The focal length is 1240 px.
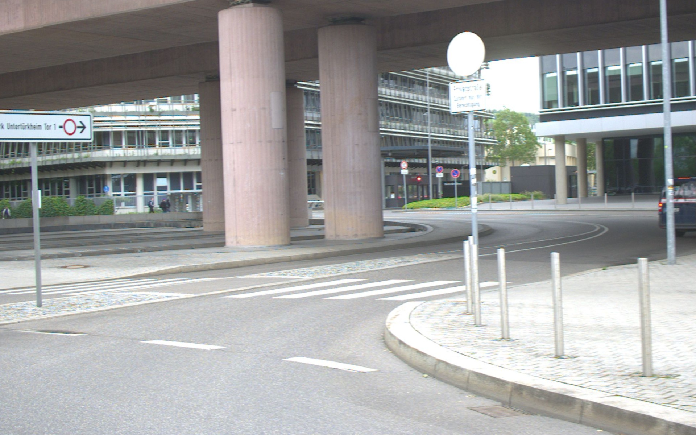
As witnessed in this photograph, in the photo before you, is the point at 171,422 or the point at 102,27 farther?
the point at 102,27

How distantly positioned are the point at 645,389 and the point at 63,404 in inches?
184

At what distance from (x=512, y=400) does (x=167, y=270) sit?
21.6 metres

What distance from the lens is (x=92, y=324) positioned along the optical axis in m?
18.3

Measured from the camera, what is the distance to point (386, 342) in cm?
1445

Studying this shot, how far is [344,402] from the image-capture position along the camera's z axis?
10038mm

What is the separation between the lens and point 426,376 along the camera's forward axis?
11.6 meters

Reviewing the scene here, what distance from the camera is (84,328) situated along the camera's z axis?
17662 millimetres

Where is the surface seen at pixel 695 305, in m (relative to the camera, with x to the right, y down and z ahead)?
(4.73, 1.24, 16.79)

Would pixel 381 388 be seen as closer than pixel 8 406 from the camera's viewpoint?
No

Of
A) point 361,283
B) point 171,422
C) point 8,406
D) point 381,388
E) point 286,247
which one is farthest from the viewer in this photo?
point 286,247

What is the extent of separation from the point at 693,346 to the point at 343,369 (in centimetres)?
337

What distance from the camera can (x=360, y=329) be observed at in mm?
15974

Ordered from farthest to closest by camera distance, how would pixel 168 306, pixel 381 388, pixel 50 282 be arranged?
pixel 50 282 > pixel 168 306 > pixel 381 388

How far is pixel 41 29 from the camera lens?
44125 mm

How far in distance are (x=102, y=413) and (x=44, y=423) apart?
22.4 inches

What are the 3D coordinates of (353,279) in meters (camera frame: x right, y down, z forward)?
(0.16, 1.33, 25.20)

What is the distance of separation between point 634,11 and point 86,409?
3933cm

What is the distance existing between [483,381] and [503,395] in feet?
1.47

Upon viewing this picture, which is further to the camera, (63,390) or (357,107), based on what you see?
(357,107)

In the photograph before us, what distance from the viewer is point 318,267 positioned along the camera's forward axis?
29298 millimetres

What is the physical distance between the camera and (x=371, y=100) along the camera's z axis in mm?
41504

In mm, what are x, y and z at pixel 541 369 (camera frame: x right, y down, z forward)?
(1653, 1310, 10501)
